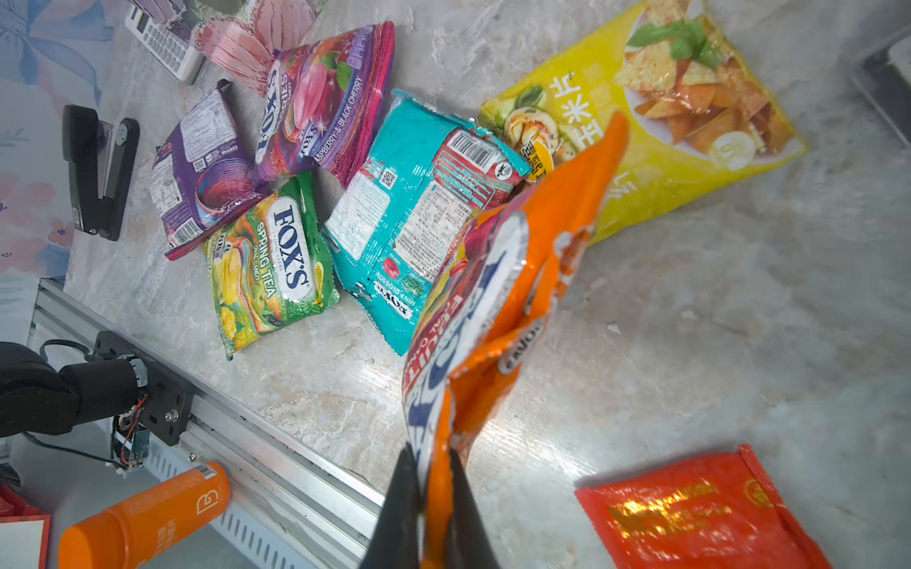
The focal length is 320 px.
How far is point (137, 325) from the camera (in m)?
0.42
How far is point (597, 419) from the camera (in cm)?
21.7
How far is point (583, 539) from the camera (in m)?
0.22
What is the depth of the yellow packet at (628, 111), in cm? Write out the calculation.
True span: about 12.1 cm
Edges: (583, 39), (685, 202)
Span in pixels = sqrt((685 - 583)^2 + (202 - 39)^2) = 192 px
Distance from the camera = focal length * true span / span in pixels = 320 * 12.1 / 192 = 20.2 cm
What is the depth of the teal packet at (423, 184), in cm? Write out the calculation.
True span: about 15.8 cm
Edges: (350, 292), (468, 121)
Span in pixels = sqrt((468 - 350)^2 + (292 - 121)^2) = 208 px
Distance from the camera = focal length * true span / span in pixels = 320 * 15.8 / 208 = 24.3 cm
